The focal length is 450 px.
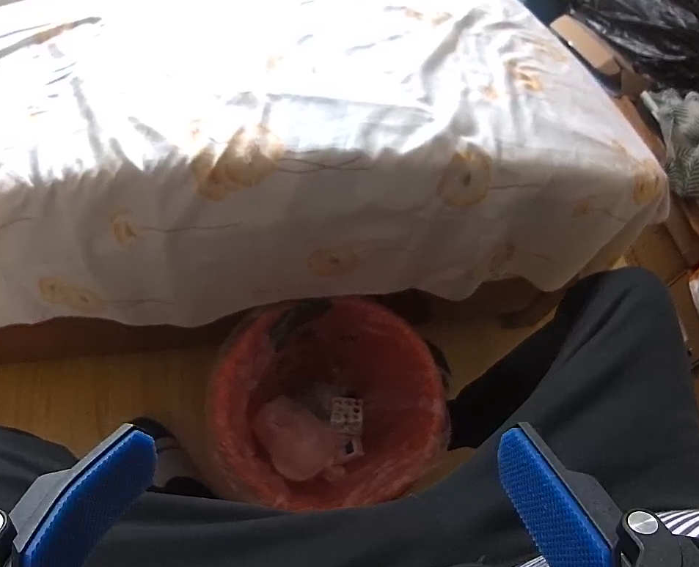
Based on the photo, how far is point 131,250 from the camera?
17.40 inches

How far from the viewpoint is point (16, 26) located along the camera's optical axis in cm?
52.1

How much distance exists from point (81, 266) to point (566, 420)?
1.651 ft

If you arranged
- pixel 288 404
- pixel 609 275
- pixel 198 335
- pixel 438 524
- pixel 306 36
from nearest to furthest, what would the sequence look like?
pixel 438 524 → pixel 609 275 → pixel 306 36 → pixel 288 404 → pixel 198 335

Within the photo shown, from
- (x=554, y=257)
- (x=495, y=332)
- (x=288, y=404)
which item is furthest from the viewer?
(x=495, y=332)

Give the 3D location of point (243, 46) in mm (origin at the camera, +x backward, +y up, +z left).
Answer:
(-510, 305, 129)

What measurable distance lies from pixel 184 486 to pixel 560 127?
0.769 m

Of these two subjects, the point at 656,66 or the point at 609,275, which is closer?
the point at 609,275

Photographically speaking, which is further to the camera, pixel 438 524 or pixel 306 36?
pixel 306 36

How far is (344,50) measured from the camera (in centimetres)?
53.6

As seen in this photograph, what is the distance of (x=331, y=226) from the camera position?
1.616 feet

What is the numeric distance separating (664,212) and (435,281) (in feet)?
1.429

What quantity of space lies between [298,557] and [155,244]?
338 millimetres

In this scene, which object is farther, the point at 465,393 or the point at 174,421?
the point at 174,421

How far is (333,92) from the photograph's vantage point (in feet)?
1.565

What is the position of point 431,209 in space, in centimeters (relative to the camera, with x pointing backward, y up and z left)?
(-50.0, 8.4, -9.3)

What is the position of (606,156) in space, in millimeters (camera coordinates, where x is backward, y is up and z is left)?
(-535, 178, -356)

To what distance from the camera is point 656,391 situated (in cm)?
32.0

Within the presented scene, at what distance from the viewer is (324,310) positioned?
65.0cm

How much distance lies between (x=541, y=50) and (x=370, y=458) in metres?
0.764

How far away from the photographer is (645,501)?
0.253 metres

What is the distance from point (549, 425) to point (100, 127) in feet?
1.645

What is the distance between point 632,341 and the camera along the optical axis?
0.360m
